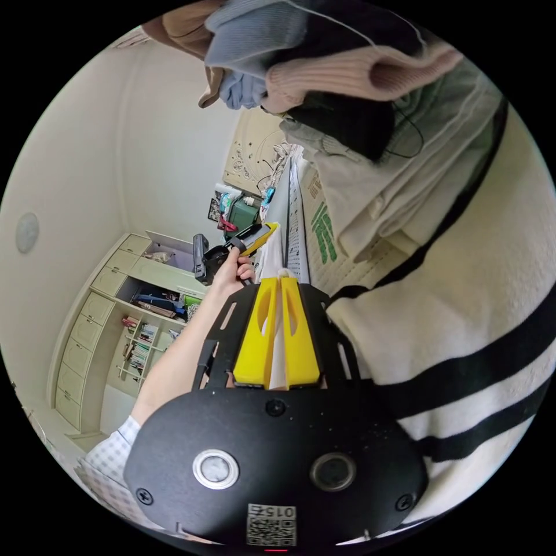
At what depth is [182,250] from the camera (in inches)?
126.47

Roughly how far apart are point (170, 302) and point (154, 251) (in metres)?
1.43

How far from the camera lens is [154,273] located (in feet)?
8.59

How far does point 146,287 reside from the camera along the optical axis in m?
2.60

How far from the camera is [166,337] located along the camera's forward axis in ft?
8.57

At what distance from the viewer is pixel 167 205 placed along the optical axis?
2490 millimetres

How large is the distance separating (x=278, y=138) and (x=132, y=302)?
3.57 metres

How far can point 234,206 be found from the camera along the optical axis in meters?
2.18

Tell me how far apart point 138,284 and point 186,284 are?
1078mm

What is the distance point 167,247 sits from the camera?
3.16m

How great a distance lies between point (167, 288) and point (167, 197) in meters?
1.69

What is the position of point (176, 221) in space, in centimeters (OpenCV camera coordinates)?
(-197.3, -119.0, 275.1)

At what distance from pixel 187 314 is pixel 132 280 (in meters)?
1.37

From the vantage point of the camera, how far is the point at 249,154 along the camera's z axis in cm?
191.0

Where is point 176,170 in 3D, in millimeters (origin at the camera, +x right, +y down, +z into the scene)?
(-1669, -1863, 2047)

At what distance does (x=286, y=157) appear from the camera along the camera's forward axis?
1.46 meters

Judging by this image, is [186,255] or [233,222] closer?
[233,222]

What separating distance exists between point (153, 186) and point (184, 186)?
696mm

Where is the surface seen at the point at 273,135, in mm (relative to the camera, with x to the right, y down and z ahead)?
(-33, -1966, 1671)

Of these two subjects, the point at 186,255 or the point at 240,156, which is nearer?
the point at 240,156
